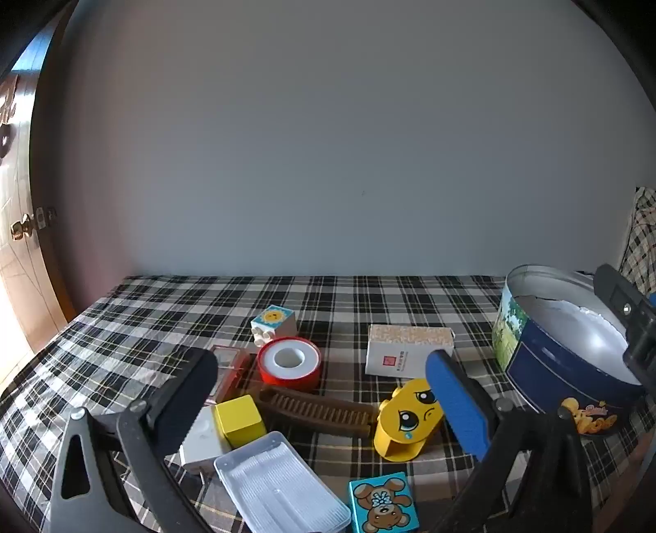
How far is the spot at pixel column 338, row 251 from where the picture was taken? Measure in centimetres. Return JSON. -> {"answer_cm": 39.9}
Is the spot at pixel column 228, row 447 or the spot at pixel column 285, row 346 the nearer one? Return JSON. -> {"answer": "spot at pixel column 228, row 447"}
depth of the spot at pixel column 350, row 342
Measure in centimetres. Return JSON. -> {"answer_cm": 26.2}
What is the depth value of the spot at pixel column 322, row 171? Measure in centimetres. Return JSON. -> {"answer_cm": 34.9}
